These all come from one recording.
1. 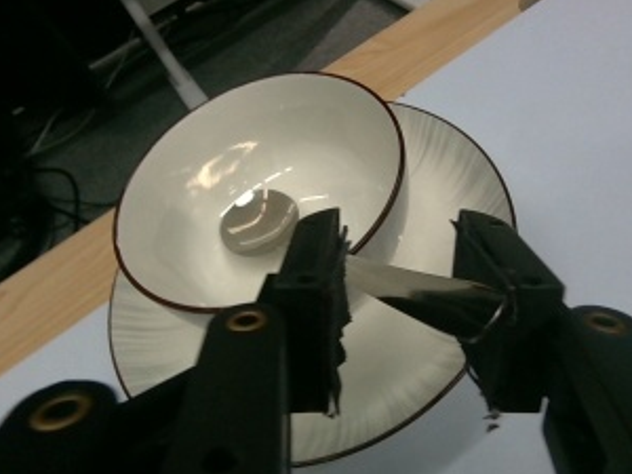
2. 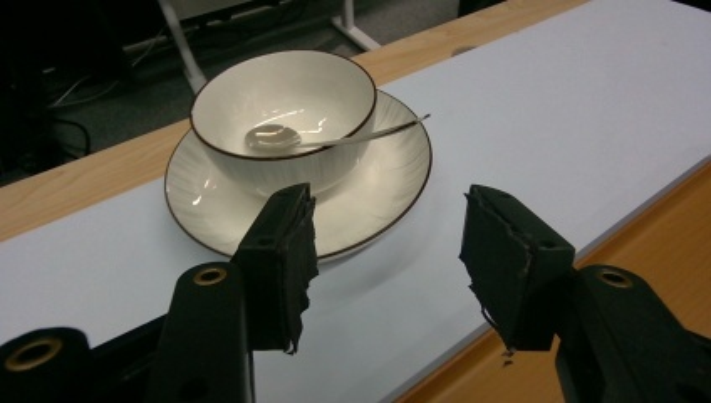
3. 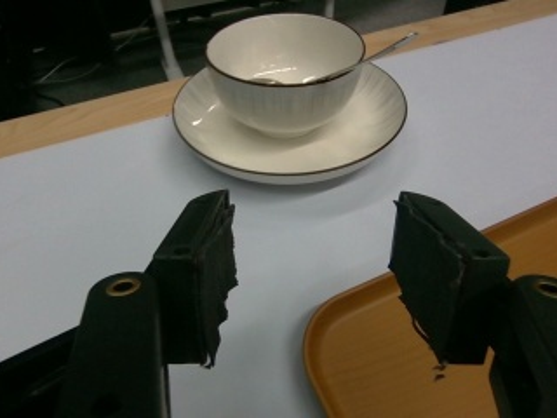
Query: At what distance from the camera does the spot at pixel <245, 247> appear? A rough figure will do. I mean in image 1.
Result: around 21 centimetres
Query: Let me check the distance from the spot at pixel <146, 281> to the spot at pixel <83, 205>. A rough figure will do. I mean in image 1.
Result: around 142 centimetres
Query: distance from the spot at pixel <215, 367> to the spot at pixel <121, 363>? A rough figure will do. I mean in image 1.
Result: around 15 centimetres
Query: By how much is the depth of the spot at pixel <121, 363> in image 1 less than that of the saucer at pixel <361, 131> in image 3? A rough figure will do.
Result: 11 centimetres
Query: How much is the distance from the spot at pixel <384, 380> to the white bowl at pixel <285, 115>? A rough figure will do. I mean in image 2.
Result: around 19 centimetres
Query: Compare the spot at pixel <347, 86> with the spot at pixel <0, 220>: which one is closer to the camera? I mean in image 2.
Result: the spot at pixel <347, 86>
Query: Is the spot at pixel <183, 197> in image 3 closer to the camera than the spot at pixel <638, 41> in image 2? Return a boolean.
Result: true
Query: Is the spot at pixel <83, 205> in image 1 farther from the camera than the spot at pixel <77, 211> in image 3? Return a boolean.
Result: true
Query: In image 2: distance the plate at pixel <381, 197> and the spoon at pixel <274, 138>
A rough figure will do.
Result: around 9 centimetres
